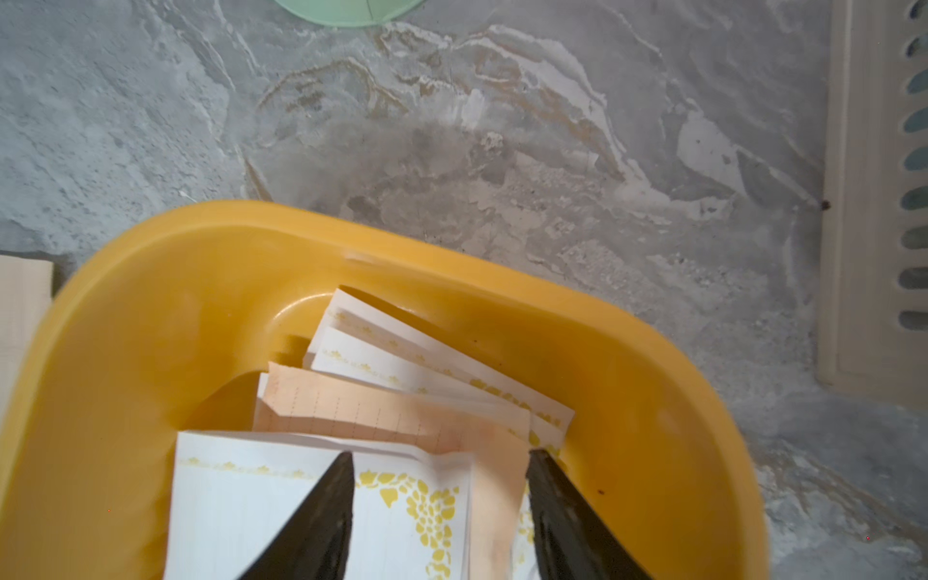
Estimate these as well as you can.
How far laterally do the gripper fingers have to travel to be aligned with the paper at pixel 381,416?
left 24 mm
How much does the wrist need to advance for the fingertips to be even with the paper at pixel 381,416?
22 mm
